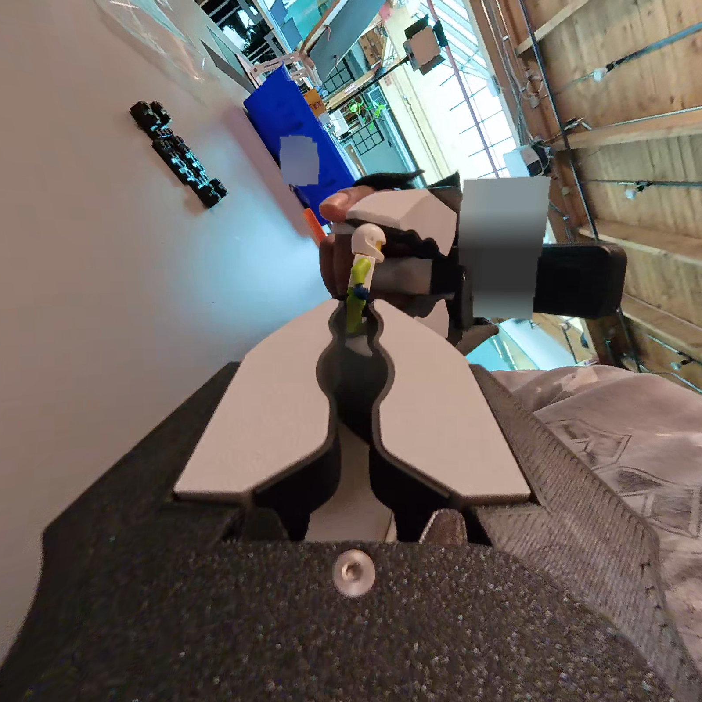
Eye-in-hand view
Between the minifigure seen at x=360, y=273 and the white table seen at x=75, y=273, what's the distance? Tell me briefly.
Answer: ~119 mm
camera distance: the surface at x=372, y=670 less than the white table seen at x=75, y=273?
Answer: yes
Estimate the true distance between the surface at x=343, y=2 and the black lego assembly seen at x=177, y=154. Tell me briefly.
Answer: Roughly 877 mm in a straight line.
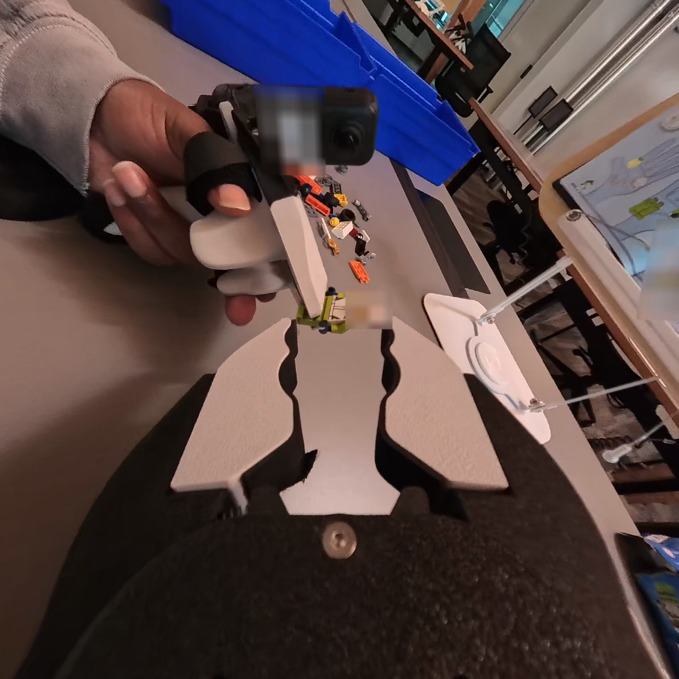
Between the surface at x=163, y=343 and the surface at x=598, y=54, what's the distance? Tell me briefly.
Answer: ~6148 mm
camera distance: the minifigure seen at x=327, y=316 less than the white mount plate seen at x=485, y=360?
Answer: yes
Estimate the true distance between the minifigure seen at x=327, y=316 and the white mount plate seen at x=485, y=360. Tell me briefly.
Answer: Roughly 317 mm in a straight line.
